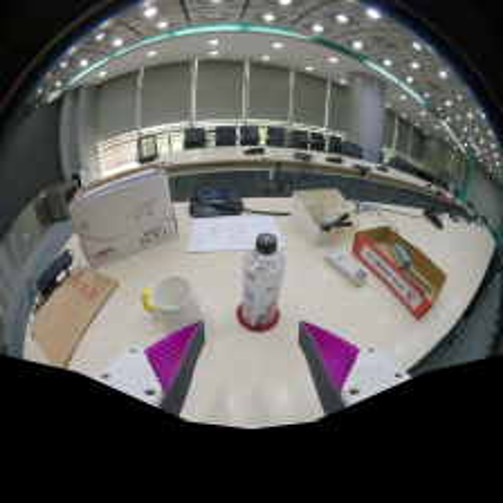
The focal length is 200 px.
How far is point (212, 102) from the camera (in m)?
3.725
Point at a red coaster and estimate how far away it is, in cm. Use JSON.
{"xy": [241, 319], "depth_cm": 38.5}
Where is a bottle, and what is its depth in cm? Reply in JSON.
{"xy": [263, 266], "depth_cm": 28.1}
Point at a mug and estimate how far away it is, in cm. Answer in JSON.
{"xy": [176, 311], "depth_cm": 30.3}
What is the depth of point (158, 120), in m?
3.536
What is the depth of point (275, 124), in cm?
458.6
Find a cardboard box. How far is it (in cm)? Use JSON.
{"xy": [311, 207], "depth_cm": 65.1}
